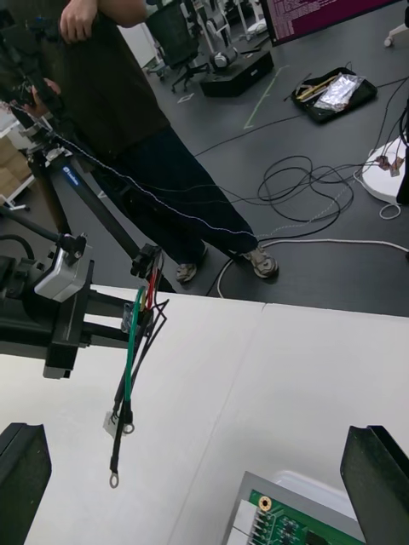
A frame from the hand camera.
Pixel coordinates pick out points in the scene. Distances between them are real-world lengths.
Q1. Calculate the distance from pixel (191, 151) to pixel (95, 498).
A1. 2.87 meters

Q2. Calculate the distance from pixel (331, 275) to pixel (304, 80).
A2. 2.26 meters

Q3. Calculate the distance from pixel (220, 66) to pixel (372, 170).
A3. 2.64 meters

